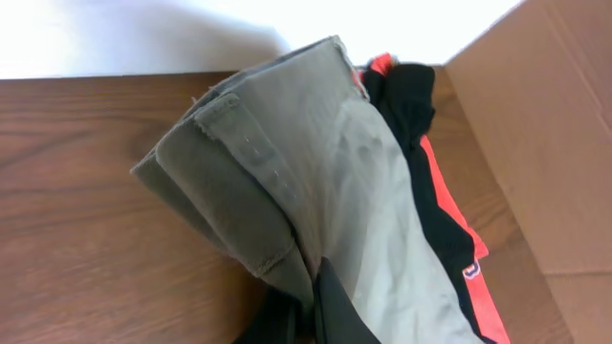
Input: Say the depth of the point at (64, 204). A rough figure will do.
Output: roughly 288mm
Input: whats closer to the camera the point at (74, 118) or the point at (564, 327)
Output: the point at (74, 118)
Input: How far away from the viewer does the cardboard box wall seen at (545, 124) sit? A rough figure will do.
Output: roughly 464mm
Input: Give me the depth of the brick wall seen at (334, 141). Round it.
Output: I can't spot any brick wall.
